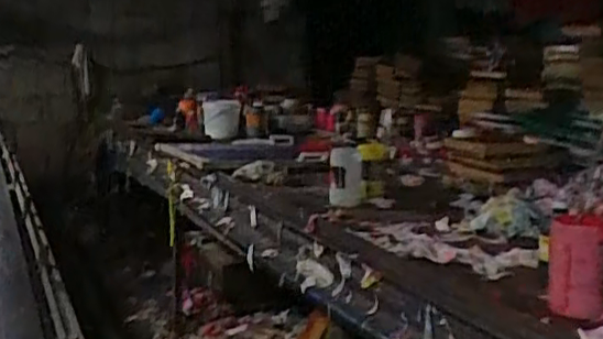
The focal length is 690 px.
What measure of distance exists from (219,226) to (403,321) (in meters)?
1.048

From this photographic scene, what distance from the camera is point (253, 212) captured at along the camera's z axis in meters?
2.178

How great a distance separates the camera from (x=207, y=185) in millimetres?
2335

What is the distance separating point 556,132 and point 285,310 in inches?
52.97

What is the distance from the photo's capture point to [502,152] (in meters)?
2.151

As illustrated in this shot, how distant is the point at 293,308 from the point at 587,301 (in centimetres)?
186.4

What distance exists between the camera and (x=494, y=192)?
6.517ft

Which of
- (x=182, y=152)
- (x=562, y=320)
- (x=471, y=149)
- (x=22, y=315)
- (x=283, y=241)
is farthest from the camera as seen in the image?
(x=182, y=152)

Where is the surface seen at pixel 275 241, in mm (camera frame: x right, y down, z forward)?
(-78, 216, 2077)

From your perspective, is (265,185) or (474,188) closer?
(474,188)

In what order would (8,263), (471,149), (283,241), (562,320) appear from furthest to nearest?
1. (471,149)
2. (283,241)
3. (8,263)
4. (562,320)

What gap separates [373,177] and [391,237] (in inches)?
19.53

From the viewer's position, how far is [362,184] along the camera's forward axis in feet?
6.729

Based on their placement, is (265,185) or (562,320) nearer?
(562,320)

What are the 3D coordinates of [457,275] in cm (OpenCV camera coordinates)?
(31.3, 21.4, 139.6)

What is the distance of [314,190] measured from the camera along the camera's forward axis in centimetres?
233.0

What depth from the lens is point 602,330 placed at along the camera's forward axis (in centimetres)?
108.7

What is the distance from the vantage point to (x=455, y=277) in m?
1.391

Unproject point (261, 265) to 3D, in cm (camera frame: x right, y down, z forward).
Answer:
(-11.5, 27.5, 197.4)

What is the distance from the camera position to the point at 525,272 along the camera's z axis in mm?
1413

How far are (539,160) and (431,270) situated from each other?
78.7cm

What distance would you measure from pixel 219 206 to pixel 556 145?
107.9 cm

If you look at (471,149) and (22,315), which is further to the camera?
(471,149)
